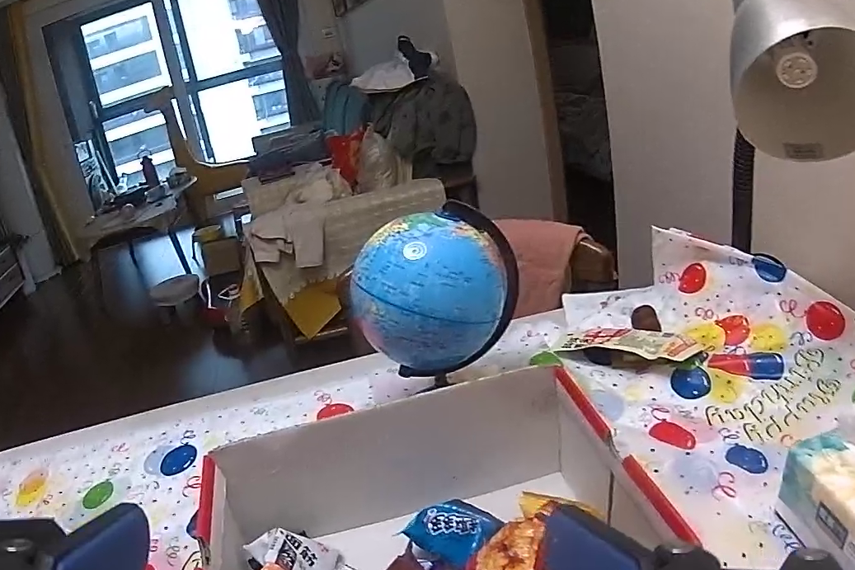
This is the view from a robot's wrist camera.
**Question:** I need the width of the globe.
**Answer:** around 151 mm

**Question:** how far away is the white box at (347, 480) from the camera in this shot
**Answer:** around 482 mm

**Question:** Give an estimate of the distance between the globe at (434, 283) and the white box at (347, 480).
**Answer:** around 171 mm

**Question:** How far does the globe lie from the point of view of this shot?
**Answer:** around 487 mm

**Question:** Distance of the blue packet at (453, 532) from the lens?
**Answer:** around 424 mm

